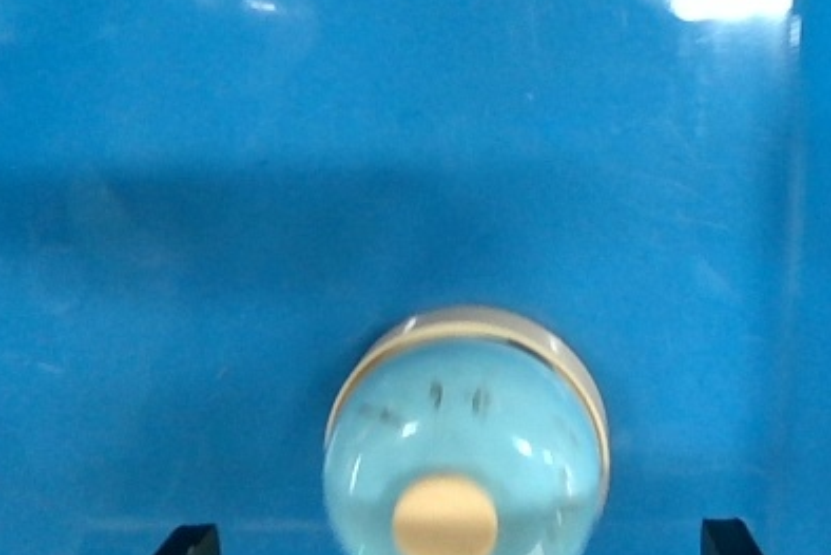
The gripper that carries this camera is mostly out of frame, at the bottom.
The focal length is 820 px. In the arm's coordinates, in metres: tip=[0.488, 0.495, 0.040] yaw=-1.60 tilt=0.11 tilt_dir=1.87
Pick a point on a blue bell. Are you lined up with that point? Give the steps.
Blue bell: at (465, 458)
Going straight down, the gripper lands at: (461, 536)
Gap right in the image ≈ 0.002 m
Gap up in the image ≈ 0.020 m
Image right, in the arm's axes = (cos(yaw), sin(yaw)) = (cos(-1.60), sin(-1.60)) = (-0.029, -1.000)
Image up, in the arm's axes = (-sin(yaw), cos(yaw)) = (1.000, -0.029)
Move = gap right × image right + gap up × image up = 0.002 × (-0.029, -1.000) + 0.020 × (1.000, -0.029) = (0.020, -0.003) m
Goal = tip + move = (0.488, 0.495) + (0.020, -0.003) = (0.508, 0.492) m
Length of the move = √(0.020² + (-0.003)²) = 0.02022 m
Lined up (within 0.02 m)? 0.02022 ≥ 0.02, so no
